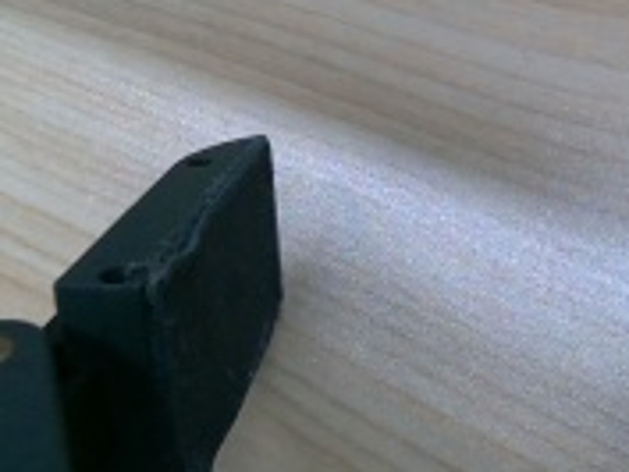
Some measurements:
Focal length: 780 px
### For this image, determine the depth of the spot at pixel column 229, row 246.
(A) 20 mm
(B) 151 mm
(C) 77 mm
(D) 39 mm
(C) 77 mm

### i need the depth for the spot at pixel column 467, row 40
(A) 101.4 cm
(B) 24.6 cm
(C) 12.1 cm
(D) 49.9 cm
(C) 12.1 cm

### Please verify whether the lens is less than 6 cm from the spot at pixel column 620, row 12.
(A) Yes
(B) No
(B) No

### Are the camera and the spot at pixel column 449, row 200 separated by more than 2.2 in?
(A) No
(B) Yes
(B) Yes

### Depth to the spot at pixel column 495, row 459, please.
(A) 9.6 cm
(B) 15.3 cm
(A) 9.6 cm

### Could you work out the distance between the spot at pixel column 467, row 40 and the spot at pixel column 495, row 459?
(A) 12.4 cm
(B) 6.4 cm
(B) 6.4 cm

